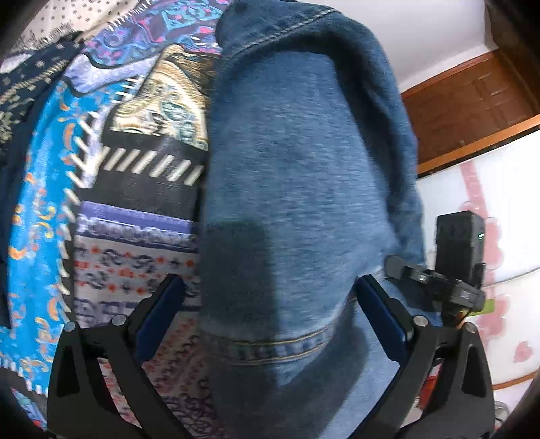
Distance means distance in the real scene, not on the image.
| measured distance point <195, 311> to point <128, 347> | 5.2 cm |
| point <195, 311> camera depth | 10.0 cm |
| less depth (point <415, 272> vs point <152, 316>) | point <152, 316> |
